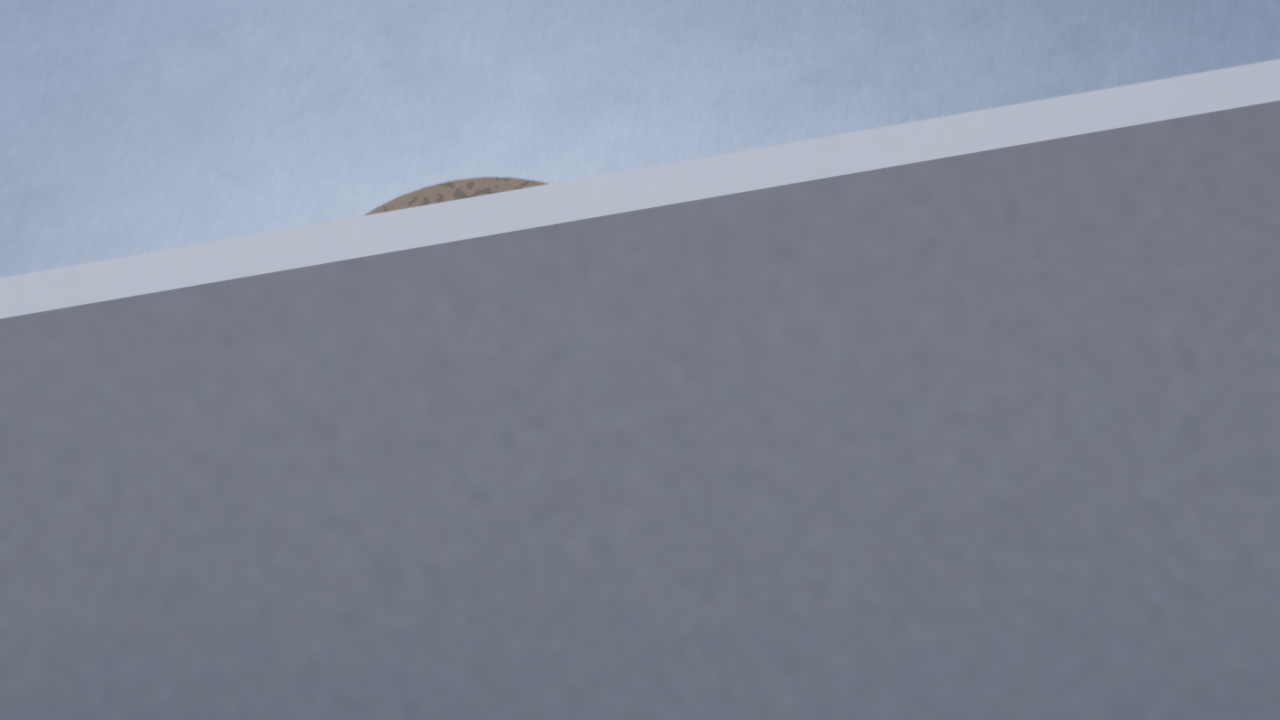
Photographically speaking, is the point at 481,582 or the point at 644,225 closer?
the point at 644,225

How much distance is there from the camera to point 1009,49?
6.648 ft

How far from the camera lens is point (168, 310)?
37.8cm

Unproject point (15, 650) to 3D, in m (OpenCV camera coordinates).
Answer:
(-0.104, 0.048, 0.428)

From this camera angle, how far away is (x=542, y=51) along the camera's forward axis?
6.910ft

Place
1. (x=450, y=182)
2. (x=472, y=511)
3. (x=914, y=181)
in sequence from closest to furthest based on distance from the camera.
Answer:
(x=914, y=181)
(x=472, y=511)
(x=450, y=182)

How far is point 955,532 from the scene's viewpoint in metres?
0.43

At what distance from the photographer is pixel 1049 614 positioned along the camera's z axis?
0.45 m

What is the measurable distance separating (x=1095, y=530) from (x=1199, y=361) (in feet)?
0.13

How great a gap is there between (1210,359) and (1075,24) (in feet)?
5.48

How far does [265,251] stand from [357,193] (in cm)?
164.8

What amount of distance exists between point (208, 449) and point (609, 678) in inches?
3.54

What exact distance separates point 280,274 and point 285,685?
0.315 ft

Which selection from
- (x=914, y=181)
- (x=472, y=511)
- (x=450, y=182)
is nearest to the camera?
(x=914, y=181)

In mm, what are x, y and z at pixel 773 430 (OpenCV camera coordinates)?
(21, 11, 409)

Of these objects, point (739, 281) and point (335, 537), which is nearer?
point (739, 281)

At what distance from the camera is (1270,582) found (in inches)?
17.66

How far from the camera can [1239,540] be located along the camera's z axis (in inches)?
17.31

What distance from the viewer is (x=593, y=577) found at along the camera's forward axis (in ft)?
1.41

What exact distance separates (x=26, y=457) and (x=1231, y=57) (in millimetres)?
1698

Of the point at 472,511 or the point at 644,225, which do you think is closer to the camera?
the point at 644,225

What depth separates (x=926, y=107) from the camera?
6.533 ft

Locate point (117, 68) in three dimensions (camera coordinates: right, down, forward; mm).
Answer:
(-442, -246, 2170)
